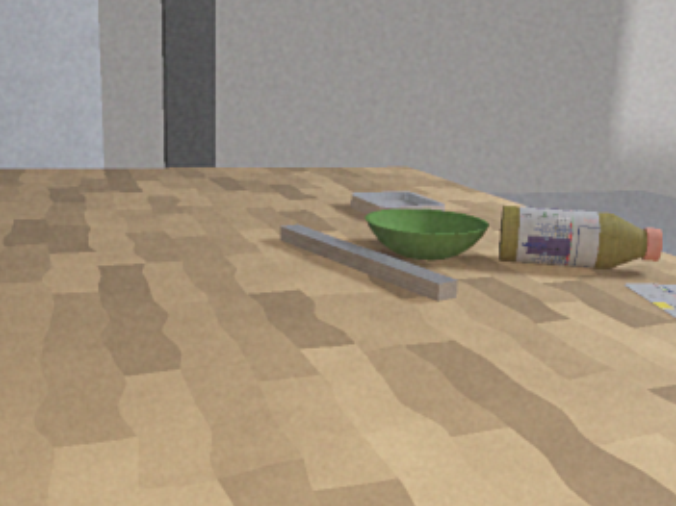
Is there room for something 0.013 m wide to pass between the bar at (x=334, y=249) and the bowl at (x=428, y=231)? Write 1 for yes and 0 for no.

1

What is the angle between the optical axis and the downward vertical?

76°

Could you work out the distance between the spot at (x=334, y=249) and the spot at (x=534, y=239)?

0.179 m

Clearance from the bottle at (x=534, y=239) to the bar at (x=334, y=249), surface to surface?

0.099 m

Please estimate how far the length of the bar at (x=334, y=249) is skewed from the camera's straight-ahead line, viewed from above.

36°

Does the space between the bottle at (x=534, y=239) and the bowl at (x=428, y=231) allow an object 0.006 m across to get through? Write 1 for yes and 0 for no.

1

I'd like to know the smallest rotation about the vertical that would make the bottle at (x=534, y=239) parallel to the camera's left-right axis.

11°

